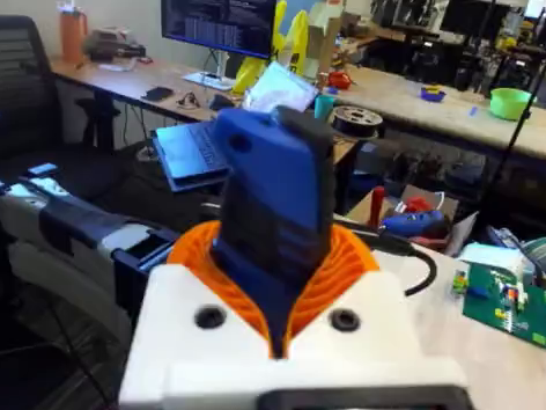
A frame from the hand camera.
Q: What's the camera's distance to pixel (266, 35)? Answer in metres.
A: 1.811 m
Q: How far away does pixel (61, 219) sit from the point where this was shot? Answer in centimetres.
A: 42.5 cm
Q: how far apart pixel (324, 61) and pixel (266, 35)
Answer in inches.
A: 23.1 in
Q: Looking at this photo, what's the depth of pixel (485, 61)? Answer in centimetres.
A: 470.9 cm
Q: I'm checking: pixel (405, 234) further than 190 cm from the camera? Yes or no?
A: no
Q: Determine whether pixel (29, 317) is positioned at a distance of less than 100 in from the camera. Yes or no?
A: yes
